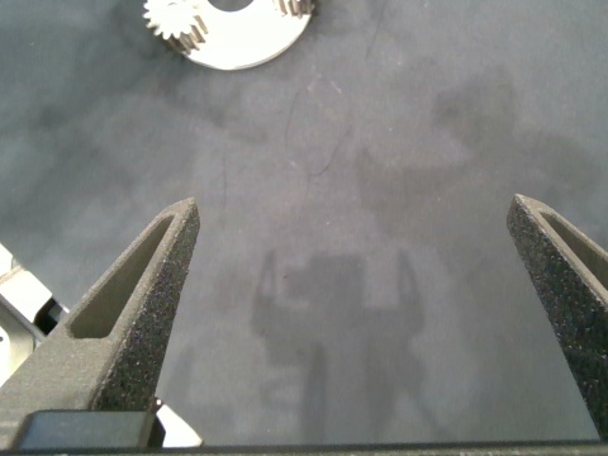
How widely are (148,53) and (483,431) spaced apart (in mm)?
400

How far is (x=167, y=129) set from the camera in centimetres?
34.0

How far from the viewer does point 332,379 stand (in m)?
0.316

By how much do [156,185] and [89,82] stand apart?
106 mm

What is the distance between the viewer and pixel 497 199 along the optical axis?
31.2 centimetres

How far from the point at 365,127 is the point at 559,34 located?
0.169m

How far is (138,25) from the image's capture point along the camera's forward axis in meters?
0.347

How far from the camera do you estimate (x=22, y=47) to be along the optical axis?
0.356 m

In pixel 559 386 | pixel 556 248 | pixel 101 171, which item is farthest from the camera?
pixel 101 171

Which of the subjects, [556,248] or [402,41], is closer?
[556,248]

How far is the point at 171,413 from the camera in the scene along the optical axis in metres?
0.326

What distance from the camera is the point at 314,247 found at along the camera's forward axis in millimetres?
324

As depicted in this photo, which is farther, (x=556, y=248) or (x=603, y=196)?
(x=603, y=196)

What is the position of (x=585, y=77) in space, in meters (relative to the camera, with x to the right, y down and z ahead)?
(0.220, -0.117, 0.310)

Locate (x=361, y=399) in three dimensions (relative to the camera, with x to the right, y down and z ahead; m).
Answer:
(0.044, 0.132, 0.313)

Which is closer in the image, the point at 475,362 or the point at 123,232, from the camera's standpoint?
the point at 475,362

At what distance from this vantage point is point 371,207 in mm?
321

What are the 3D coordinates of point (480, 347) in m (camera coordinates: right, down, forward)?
(0.135, 0.091, 0.307)

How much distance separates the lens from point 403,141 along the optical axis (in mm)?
321

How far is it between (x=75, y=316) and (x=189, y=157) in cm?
26.9

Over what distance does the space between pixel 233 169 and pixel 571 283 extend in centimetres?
27.6

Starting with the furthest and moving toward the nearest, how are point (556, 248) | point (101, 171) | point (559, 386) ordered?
point (101, 171) → point (559, 386) → point (556, 248)

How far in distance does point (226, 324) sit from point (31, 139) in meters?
0.226
